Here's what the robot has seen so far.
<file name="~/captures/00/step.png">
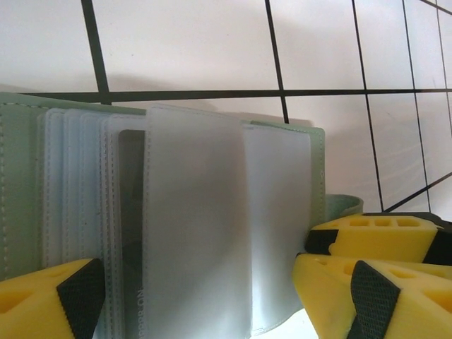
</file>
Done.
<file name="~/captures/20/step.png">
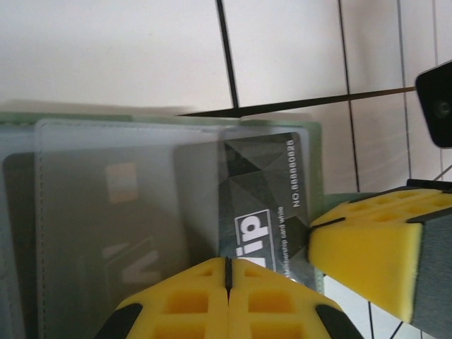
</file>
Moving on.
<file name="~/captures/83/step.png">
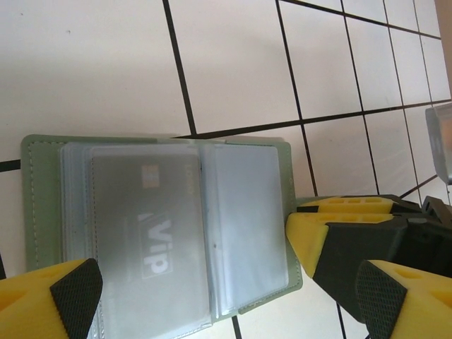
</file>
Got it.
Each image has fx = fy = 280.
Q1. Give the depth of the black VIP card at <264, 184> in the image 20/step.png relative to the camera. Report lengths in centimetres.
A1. I'd say 10.6 centimetres.

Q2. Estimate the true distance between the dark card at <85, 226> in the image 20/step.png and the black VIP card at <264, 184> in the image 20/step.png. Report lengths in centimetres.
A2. 6.2 centimetres

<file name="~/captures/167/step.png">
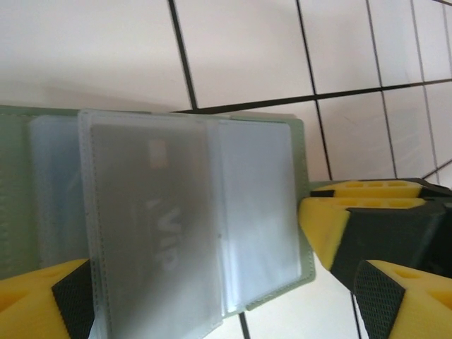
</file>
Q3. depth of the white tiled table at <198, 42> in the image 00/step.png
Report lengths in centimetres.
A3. The depth is 13.1 centimetres.

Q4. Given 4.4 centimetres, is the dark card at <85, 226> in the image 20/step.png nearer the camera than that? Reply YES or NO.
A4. NO

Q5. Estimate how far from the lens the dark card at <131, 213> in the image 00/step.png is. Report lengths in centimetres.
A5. Maybe 10.2 centimetres.

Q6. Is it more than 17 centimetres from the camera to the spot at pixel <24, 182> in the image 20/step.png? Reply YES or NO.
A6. NO

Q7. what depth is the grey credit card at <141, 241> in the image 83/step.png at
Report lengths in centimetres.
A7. The camera is 13.2 centimetres from the grey credit card at <141, 241> in the image 83/step.png.

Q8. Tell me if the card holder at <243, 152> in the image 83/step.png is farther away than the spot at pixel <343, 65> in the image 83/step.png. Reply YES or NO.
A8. NO

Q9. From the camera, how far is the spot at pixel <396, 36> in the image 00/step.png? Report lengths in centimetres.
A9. About 26.0 centimetres.

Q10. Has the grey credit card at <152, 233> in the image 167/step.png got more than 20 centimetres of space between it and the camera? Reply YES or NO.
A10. NO

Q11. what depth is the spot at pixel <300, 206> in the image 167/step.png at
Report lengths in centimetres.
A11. That's 17.1 centimetres.

